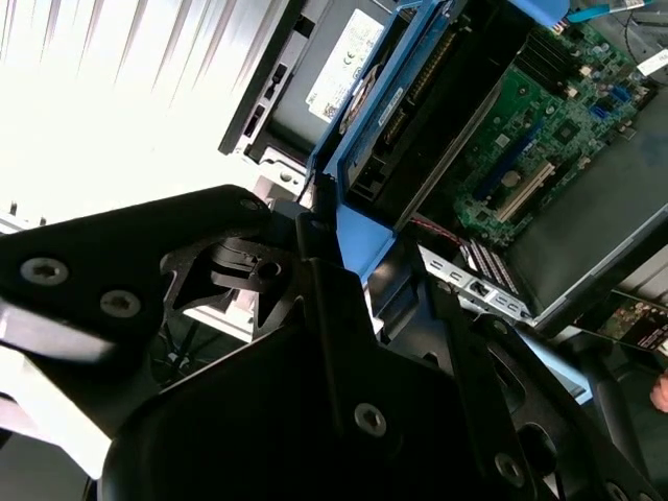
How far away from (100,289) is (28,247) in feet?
0.045

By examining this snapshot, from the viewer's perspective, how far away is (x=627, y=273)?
361 millimetres

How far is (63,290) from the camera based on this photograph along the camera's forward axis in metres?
0.065

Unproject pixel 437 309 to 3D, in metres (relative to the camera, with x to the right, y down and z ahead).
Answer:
(0.028, 0.016, 0.109)

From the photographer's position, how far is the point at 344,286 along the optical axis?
0.302 feet

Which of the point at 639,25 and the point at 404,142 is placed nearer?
the point at 404,142

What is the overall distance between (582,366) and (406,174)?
2.059 ft

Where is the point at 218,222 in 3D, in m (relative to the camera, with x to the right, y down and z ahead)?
(-0.026, -0.006, 0.096)

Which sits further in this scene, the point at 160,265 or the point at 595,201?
the point at 595,201

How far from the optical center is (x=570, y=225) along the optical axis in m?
0.441

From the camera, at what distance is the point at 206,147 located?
497mm

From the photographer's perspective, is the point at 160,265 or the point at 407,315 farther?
the point at 407,315

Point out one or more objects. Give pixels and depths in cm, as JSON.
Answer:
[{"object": "disk", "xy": [419, 115], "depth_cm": 13.3}]

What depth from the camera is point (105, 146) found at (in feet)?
1.646

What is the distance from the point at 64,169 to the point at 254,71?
36.8 centimetres

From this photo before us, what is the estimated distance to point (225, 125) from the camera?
0.313m

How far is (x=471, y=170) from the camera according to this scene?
47.7 centimetres

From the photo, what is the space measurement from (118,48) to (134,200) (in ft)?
0.604
